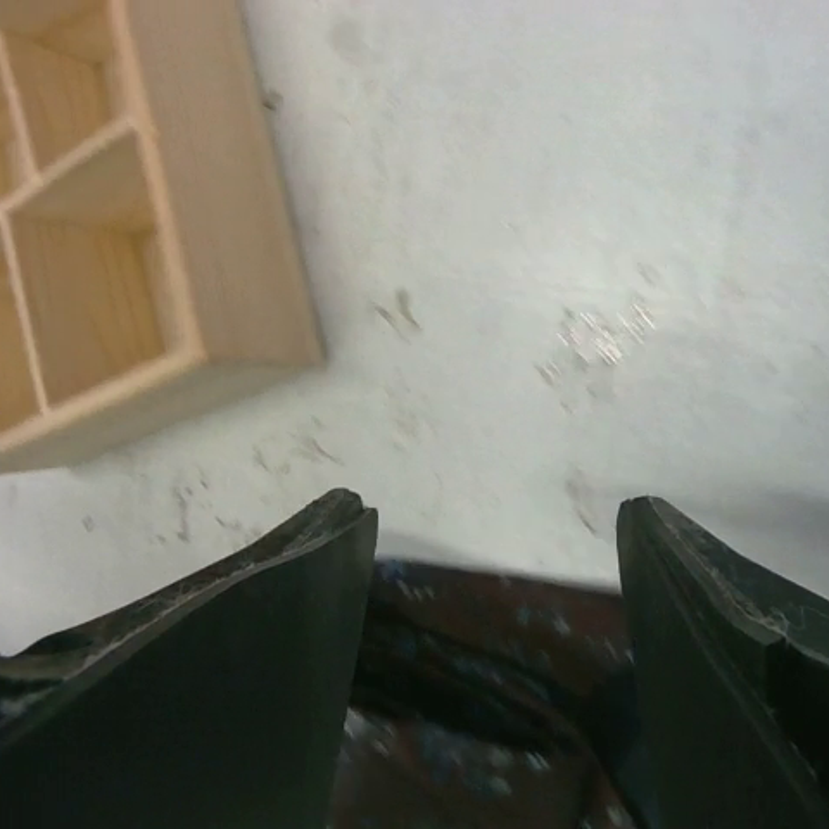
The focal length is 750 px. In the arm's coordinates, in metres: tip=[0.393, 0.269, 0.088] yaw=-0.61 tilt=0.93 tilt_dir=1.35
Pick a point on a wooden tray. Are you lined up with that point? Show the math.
Wooden tray: pixel (102, 297)
Spot straight below the gripper: (617, 467)
Gap right in the picture ≈ -0.194 m
Gap up in the picture ≈ 0.057 m
Picture right, in the arm's axes = (cos(yaw), sin(yaw)) = (cos(-0.61), sin(-0.61)) = (0.820, -0.573)
Picture up, in the arm's axes = (-sin(yaw), cos(yaw)) = (0.573, 0.820)
Move = gap right · picture right + gap up · picture up = -0.194 · (0.820, -0.573) + 0.057 · (0.573, 0.820) = (-0.126, 0.158) m
New position = tip + move = (0.393, 0.269) + (-0.126, 0.158) = (0.267, 0.427) m
Length of the move = √((-0.126)² + 0.158²) = 0.202 m
Lined up (within 0.02 m)? 0.202 ≥ 0.02, so no
